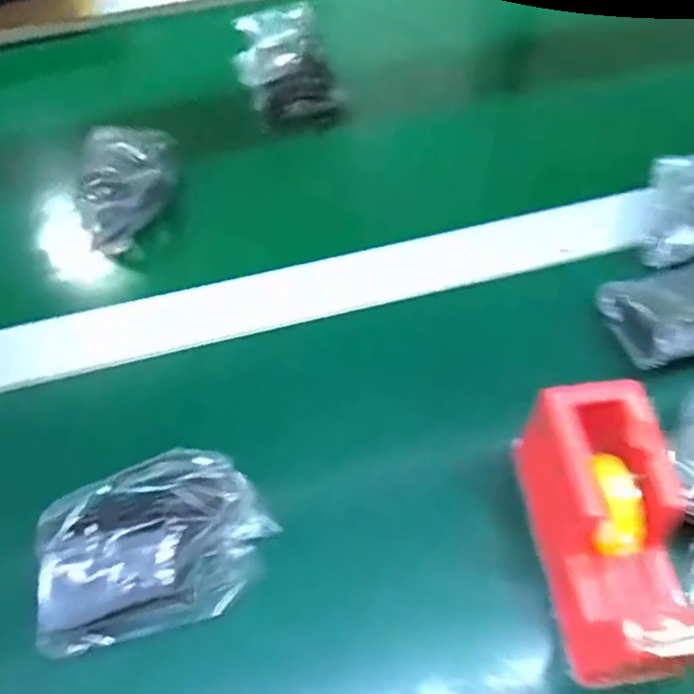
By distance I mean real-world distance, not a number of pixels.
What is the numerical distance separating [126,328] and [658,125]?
0.504 metres

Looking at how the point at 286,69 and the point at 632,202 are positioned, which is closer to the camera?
the point at 632,202

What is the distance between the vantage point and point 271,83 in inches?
23.03

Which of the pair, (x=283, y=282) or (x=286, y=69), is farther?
(x=286, y=69)

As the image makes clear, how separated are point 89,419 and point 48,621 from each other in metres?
0.147

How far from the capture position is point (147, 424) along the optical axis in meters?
0.443

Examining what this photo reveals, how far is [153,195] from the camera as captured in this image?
49.8 cm

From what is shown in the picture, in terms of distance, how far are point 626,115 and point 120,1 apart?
0.549 meters

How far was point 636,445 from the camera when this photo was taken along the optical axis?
0.992ft

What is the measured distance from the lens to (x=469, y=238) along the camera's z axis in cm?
48.6

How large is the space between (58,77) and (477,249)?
54.6 centimetres

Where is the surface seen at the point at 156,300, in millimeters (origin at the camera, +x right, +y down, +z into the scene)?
(-131, -32, 439)

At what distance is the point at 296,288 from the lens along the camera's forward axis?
0.452 metres

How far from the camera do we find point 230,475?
345 mm

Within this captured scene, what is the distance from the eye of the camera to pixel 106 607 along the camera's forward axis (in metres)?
0.312

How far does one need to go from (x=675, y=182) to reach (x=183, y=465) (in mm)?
397

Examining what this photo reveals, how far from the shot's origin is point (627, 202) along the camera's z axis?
1.556ft

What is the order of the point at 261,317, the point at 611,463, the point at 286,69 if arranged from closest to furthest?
the point at 611,463
the point at 261,317
the point at 286,69

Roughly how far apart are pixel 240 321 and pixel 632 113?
423 mm

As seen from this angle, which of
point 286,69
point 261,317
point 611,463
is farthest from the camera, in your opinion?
point 286,69

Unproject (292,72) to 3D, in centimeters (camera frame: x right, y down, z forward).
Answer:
(-4.9, -24.7, 58.3)

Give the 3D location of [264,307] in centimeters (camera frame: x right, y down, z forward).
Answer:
(-5.7, -2.7, 44.7)
